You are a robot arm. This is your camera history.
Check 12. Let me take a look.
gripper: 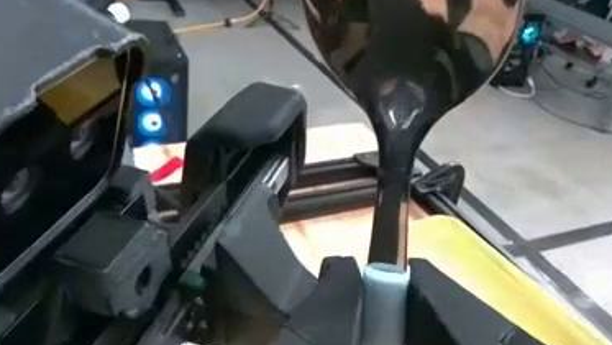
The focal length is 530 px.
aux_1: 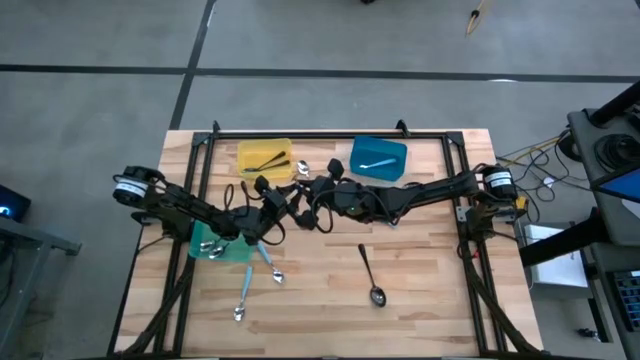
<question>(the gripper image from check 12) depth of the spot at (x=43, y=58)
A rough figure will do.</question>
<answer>Approx. 0.10 meters</answer>
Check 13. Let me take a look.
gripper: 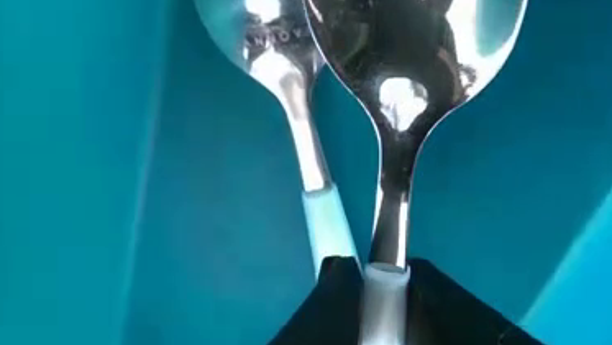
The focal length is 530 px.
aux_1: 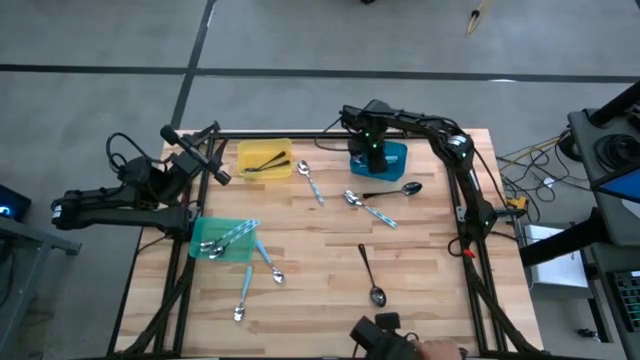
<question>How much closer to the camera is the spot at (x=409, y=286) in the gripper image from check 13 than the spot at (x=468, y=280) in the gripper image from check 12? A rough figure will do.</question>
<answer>0.36 meters</answer>
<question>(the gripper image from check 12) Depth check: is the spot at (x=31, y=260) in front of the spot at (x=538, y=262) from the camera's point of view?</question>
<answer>Yep</answer>
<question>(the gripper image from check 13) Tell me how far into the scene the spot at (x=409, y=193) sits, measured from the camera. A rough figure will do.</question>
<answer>Approx. 0.10 meters</answer>
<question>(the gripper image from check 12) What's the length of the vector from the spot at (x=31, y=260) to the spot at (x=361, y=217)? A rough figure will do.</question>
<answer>Approx. 0.46 meters</answer>
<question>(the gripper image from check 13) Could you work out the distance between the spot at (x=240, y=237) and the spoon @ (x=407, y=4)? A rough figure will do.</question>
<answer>Approx. 0.08 meters</answer>
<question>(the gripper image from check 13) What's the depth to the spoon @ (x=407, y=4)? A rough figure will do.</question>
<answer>Approx. 0.09 meters</answer>
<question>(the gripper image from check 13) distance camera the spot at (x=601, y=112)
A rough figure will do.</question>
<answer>Approx. 0.11 meters</answer>
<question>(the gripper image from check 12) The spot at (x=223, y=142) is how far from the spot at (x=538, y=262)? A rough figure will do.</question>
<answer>Approx. 1.95 meters</answer>
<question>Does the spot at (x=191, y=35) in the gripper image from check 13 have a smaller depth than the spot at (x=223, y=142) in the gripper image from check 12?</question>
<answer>Yep</answer>
